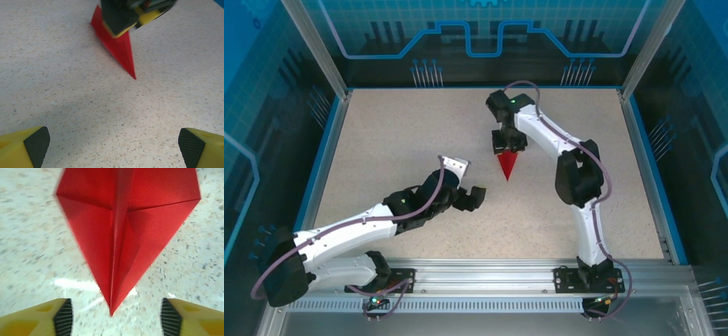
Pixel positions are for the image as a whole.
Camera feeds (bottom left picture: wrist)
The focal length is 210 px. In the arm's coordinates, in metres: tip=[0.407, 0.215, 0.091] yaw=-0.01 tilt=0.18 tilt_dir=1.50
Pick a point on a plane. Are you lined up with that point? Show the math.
Plane: at (126, 199)
Where the gripper would land: (115, 256)
Gap right in the image ≈ 0.009 m
Gap up in the image ≈ 0.043 m
Image right, in the arm's axes = (cos(yaw), sin(yaw)) = (cos(-0.01), sin(-0.01)) = (1.000, -0.010)
Image up, in the arm's axes = (-sin(yaw), cos(yaw)) = (0.010, 1.000)
Move = gap right · image right + gap up · image up = 0.009 · (1.000, -0.010) + 0.043 · (0.010, 1.000) = (0.009, 0.043) m
New position = tip + move = (0.407, 0.215) + (0.009, 0.043) = (0.416, 0.258) m
Distance to move = √(0.009² + 0.043²) = 0.044 m
Lined up (within 0.02 m)? 0.044 ≥ 0.02, so no
